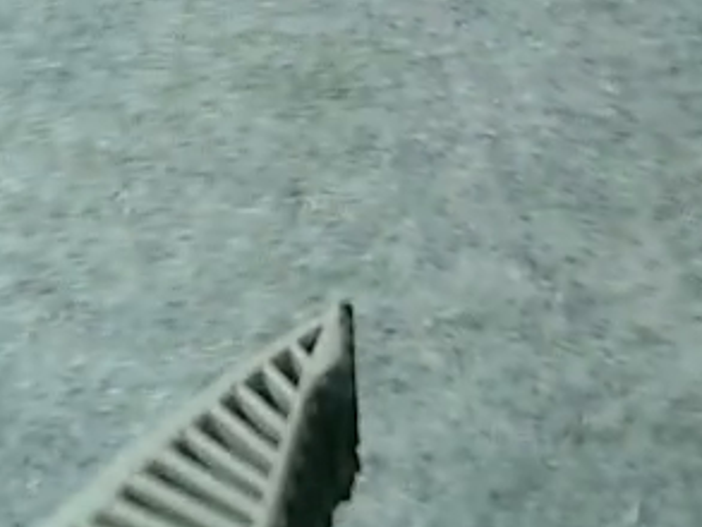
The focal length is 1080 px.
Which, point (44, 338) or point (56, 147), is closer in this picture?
point (44, 338)

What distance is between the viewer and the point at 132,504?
0.10m

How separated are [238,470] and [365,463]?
13.2 centimetres

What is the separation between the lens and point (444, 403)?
234mm

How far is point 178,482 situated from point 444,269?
0.515 ft

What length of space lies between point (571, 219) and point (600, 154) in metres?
0.02

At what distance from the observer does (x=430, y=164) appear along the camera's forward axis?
0.882ft

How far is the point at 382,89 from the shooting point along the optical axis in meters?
0.28

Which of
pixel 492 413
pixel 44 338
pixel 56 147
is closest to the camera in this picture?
pixel 492 413

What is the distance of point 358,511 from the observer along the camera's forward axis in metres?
0.23

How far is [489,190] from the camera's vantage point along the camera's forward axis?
26.1 centimetres

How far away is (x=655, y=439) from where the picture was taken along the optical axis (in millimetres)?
221

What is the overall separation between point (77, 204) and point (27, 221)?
0.041 feet

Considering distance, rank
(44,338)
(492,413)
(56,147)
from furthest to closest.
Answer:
(56,147)
(44,338)
(492,413)

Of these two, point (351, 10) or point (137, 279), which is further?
point (351, 10)

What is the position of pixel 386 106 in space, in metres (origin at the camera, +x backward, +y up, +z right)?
(-0.282, 0.041, 0.009)

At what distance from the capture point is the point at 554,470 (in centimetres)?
22.2

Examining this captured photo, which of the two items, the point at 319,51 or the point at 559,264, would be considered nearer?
the point at 559,264

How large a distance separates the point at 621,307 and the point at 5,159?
165mm

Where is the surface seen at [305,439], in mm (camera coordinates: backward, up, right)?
(-108, -17, -4)

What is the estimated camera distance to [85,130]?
0.968 feet

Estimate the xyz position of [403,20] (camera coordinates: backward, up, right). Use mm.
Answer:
(-298, 68, 14)
